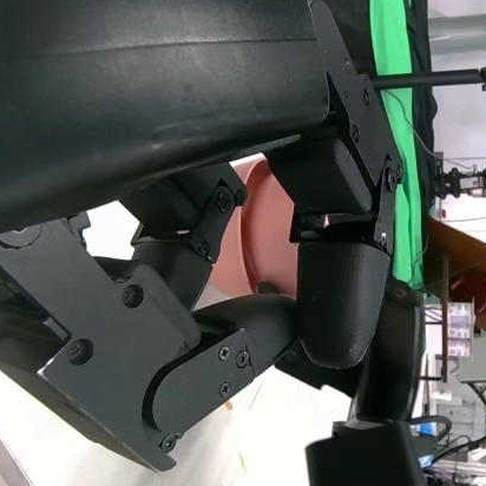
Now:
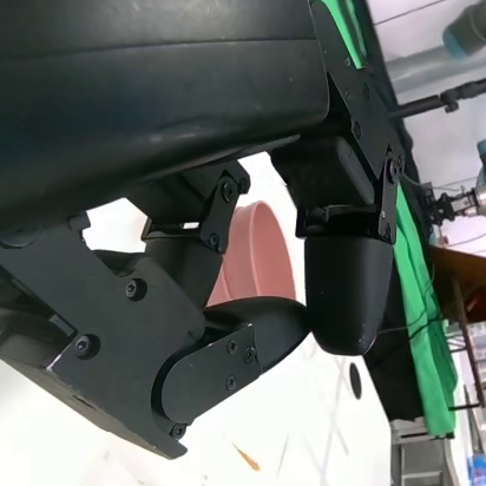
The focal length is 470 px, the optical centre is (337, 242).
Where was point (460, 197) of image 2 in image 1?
[470, 176]
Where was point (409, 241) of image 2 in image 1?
[412, 211]
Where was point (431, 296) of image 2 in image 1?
[419, 267]
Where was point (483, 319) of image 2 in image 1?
[464, 300]
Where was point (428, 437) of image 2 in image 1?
hidden
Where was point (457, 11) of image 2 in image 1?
out of view
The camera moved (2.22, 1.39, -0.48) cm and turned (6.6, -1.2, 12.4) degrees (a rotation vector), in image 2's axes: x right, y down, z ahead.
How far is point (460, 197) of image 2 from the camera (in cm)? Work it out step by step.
Same point in image 1: (470, 176)
Lens distortion: small
Without the rotation = (470, 176) rotated by (-6.6, 1.2, -12.4) degrees = (467, 202)
Parallax in x = 467 - 460 = 7 px, too small to triangulate
Depth by eye ≈ 139.3 cm
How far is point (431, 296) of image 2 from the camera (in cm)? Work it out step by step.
Same point in image 1: (419, 267)
Lens distortion: small
Without the rotation = (419, 267) rotated by (-6.6, 1.2, -12.4) degrees = (439, 302)
Parallax in x = 439 - 431 = 8 px, too small to triangulate
Depth by eye ≈ 118.7 cm
